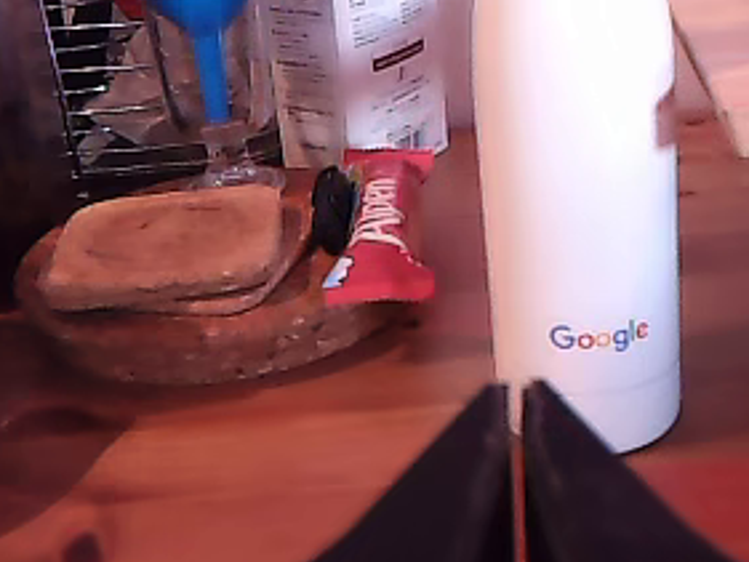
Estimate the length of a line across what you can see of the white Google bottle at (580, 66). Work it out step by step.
Physical size ≈ 6.4 cm
Opposite edges: (472, 71), (672, 63)
Size in pixels = √((672 − 472)² + (71 − 63)²) = 200 px
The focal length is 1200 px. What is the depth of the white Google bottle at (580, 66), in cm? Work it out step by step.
Depth = focal length × physical size ÷ size in pixels = 1200 × 6.4 ÷ 200 = 38.4 cm
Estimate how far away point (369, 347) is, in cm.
54.1
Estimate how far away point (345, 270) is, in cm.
50.7
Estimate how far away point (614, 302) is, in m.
0.414
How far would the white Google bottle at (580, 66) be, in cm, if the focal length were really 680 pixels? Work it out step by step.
Depth = focal length × physical size ÷ size in pixels = 680 × 6.4 ÷ 200 = 21.8 cm
